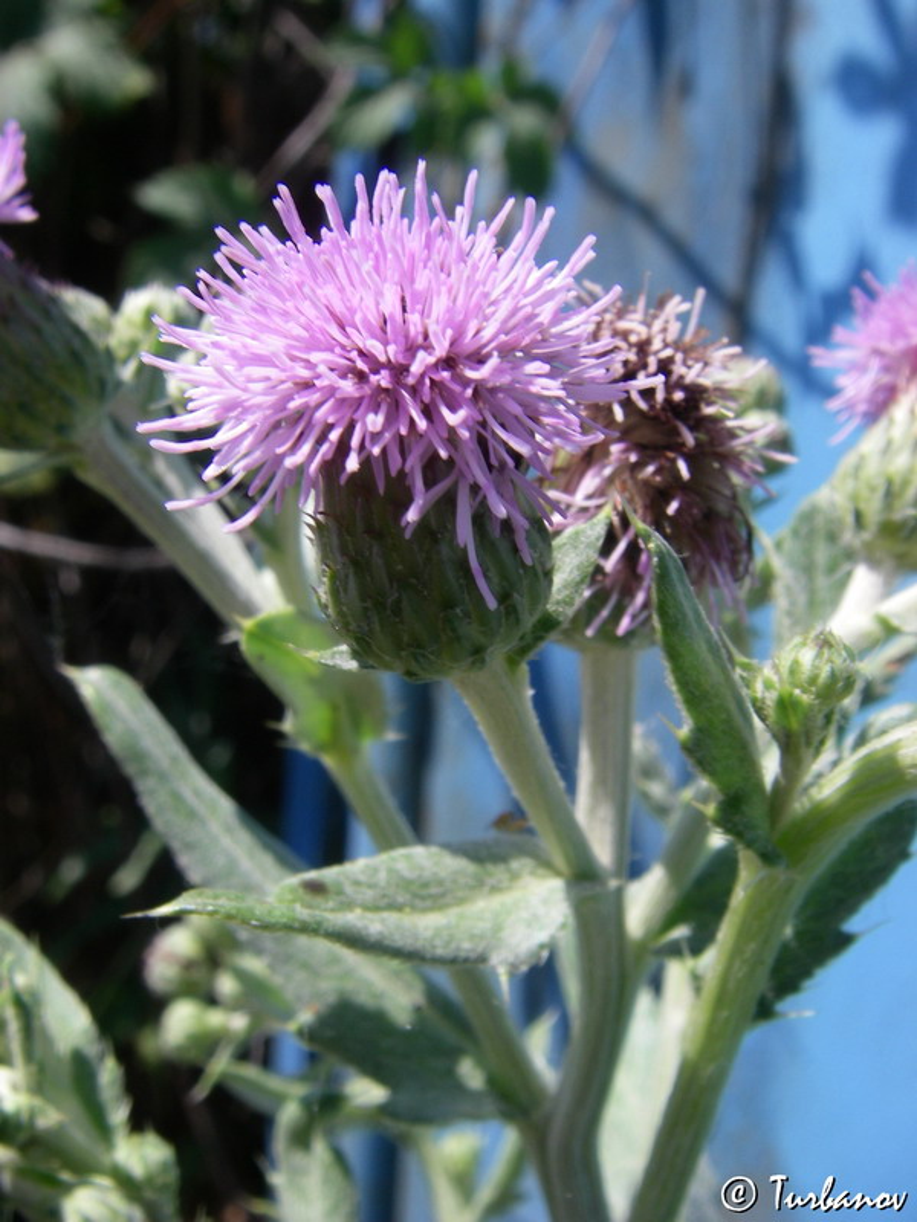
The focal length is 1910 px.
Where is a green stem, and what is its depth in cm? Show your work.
Pixel: (463, 979)
Edge pixels: (347, 756), (537, 1114)
Size in pixels = sqrt((537 - 347)^2 + (1114 - 756)^2) = 405 px
Real size ≈ 2.2 cm
Distance from the camera = focal length * real size / size in pixels = 1910 * 2.2 / 405 = 10.4 cm
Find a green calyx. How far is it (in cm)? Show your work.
Pixel: (422, 581)
Edge pixels: (315, 535), (532, 623)
Size in pixels = sqrt((532 - 315)^2 + (623 - 535)^2) = 234 px
Real size ≈ 1.1 cm
Distance from the camera = focal length * real size / size in pixels = 1910 * 1.1 / 234 = 9.0 cm
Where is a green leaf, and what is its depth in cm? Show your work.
Pixel: (301, 967)
Edge pixels: (69, 671), (466, 1117)
Size in pixels = sqrt((466 - 69)^2 + (1117 - 671)^2) = 597 px
Real size ≈ 3.4 cm
Distance from the camera = focal length * real size / size in pixels = 1910 * 3.4 / 597 = 10.9 cm
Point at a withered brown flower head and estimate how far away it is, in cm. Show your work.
Pixel: (665, 459)
Edge pixels: (644, 620), (677, 297)
Size in pixels = sqrt((677 - 644)^2 + (620 - 297)^2) = 325 px
Real size ≈ 1.6 cm
Distance from the camera = focal length * real size / size in pixels = 1910 * 1.6 / 325 = 9.4 cm
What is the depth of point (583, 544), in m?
0.089
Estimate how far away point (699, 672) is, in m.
0.084
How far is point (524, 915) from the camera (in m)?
0.090
